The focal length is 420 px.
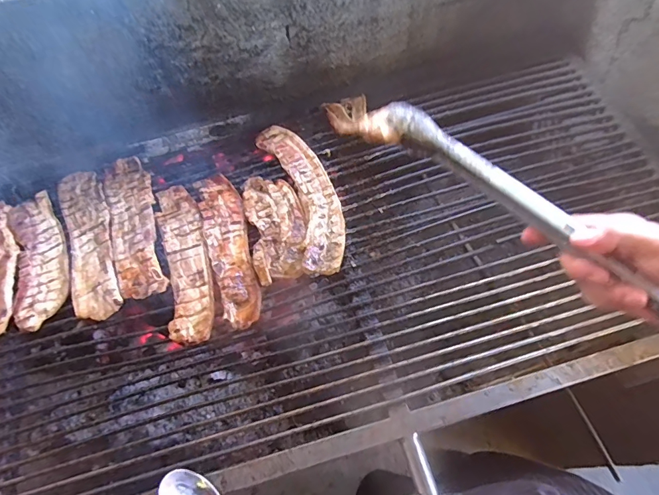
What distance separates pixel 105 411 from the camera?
64.7cm

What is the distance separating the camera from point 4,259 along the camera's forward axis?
2.110 ft

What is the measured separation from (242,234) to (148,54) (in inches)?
11.84

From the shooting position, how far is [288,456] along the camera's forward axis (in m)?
0.500

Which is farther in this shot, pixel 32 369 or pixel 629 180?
pixel 629 180

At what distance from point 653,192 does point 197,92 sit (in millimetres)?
738

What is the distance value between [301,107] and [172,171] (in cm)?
26.7

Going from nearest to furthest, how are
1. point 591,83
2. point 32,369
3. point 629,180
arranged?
point 32,369, point 629,180, point 591,83

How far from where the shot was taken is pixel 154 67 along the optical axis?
25.42 inches

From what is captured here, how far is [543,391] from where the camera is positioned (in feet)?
1.696

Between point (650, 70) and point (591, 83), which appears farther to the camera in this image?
point (591, 83)

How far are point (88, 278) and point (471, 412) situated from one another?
0.564 metres

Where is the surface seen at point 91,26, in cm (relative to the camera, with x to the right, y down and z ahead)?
(-32.0, -29.7, 56.2)

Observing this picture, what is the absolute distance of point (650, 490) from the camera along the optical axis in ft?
3.954

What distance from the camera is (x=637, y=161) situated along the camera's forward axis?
65.6cm

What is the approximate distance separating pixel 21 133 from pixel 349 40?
1.854 ft

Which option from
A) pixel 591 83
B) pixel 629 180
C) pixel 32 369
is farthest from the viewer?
pixel 591 83

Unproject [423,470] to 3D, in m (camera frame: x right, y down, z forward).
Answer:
(0.110, 0.260, 0.487)

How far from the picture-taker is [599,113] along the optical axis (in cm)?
71.0

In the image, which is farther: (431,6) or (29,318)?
(431,6)

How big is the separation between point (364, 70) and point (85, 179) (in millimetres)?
524

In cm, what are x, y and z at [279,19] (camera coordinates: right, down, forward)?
(-7.6, -34.7, 63.7)

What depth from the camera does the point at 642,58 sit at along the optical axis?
2.193 ft
